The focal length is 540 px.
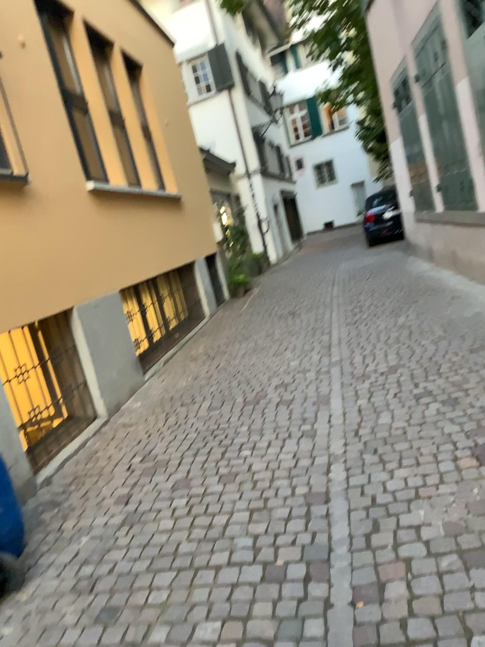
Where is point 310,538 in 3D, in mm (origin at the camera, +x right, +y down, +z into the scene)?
(303, 967, 2350)

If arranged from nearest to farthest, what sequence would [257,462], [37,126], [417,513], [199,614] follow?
[199,614] → [417,513] → [257,462] → [37,126]

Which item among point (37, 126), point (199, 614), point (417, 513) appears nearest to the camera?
point (199, 614)

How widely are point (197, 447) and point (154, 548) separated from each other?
1087mm

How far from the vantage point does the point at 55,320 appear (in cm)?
433

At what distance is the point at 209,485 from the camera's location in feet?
9.91

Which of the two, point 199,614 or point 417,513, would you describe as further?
point 417,513

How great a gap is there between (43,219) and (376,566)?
3.51 m

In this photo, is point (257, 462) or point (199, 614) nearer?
point (199, 614)

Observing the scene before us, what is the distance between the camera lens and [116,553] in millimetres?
2541

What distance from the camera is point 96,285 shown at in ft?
16.0

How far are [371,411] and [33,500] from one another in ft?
7.17

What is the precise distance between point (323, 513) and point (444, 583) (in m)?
0.71

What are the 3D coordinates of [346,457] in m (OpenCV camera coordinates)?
(0.58, 0.79, 3.01)

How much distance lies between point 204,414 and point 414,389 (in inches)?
62.1

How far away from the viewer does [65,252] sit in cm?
451

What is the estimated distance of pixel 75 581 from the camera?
94.0 inches

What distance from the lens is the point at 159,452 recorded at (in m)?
3.63

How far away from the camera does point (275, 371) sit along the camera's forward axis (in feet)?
16.3

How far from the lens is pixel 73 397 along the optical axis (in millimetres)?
4469

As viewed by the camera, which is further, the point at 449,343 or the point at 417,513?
the point at 449,343

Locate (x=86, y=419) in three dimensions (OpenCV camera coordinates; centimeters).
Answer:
(-131, 87, 454)

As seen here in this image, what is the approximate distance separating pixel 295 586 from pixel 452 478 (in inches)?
37.6
